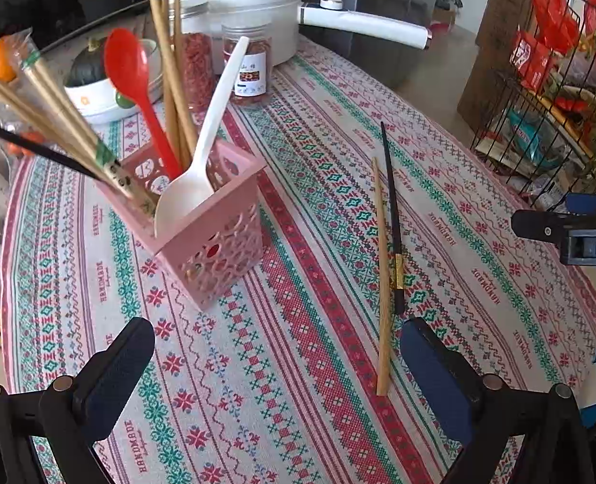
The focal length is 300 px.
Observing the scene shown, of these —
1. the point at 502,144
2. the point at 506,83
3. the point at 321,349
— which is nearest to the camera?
the point at 321,349

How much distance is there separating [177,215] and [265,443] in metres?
0.161

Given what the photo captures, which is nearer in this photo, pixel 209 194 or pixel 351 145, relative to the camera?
pixel 209 194

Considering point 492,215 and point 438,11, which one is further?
point 438,11

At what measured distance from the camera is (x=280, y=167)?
300 millimetres

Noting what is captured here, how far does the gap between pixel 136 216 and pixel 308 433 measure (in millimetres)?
176

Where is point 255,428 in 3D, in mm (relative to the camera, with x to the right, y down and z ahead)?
(-26, 127, 168)

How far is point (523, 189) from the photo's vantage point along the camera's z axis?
1.194 feet

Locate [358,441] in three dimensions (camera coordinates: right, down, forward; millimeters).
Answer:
(44, 137, 165)

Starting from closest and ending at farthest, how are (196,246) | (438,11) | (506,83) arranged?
(196,246), (506,83), (438,11)

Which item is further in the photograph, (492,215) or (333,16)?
(333,16)

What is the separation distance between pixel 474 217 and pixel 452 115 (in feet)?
3.277

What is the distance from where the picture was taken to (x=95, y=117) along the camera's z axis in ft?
1.004

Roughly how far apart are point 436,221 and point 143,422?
12.19 inches

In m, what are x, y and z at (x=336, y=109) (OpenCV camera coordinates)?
(0.054, -0.179, 0.367)

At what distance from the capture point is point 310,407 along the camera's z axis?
0.179 m

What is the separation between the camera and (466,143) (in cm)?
91.7

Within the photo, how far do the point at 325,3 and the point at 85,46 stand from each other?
45.5cm

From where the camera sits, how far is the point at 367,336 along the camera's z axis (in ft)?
0.684

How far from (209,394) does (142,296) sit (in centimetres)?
9.7

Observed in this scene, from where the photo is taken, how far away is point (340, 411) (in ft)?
0.583

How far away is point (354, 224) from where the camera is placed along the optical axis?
0.265 m

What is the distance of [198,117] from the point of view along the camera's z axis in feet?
1.124
